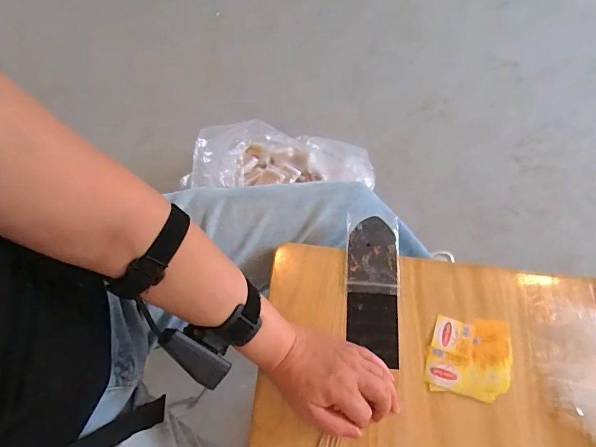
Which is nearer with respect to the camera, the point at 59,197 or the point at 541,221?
the point at 59,197

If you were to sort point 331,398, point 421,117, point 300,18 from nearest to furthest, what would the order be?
point 331,398 → point 421,117 → point 300,18

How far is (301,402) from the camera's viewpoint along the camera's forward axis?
377 millimetres

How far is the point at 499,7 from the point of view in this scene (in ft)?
4.16

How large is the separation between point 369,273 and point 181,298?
9.34 inches

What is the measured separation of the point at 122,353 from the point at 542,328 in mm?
468

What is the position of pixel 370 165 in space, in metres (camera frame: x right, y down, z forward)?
(0.198, -0.161, 1.046)

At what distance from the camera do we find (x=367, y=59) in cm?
133.1

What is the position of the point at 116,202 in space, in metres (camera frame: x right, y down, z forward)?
(-0.129, -0.015, 0.268)

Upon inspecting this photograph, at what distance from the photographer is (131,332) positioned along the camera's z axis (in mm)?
412

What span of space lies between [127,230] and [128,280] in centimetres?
5.0

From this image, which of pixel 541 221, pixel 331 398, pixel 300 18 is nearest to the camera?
pixel 331 398

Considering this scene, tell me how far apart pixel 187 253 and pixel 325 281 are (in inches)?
7.90

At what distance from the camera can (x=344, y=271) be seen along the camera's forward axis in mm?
468

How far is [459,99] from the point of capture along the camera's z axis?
44.29 inches

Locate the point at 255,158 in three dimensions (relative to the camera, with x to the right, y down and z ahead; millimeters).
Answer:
(-114, -173, 1008)

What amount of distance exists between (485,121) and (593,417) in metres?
0.91

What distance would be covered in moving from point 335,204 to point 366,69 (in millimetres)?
998

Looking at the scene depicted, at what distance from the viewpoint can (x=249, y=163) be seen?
100.8 cm

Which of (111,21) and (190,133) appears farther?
(111,21)

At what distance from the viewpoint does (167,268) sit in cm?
30.7

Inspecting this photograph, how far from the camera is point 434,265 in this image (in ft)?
1.56

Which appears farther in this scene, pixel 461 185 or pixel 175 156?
pixel 175 156
